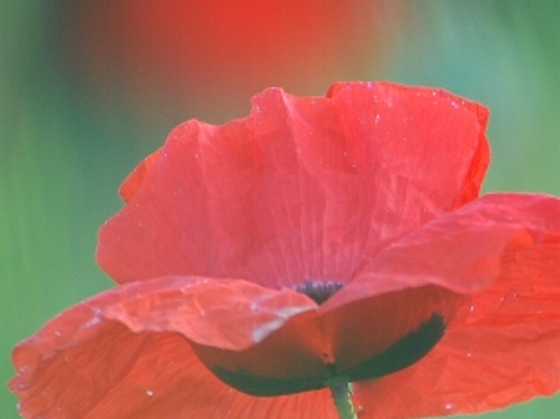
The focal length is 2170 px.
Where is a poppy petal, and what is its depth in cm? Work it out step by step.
Position in the image: (296, 185)
Endpoints: (100, 240), (484, 135)
Apparent size = √((484 - 100)² + (240 - 135)²) = 398 px
Actual size ≈ 4.4 cm
Distance from the camera = focal length · actual size / apparent size = 2170 · 4.4 / 398 = 24.0 cm
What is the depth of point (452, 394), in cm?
24.2
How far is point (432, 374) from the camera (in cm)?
24.4
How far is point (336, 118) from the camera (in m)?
0.243
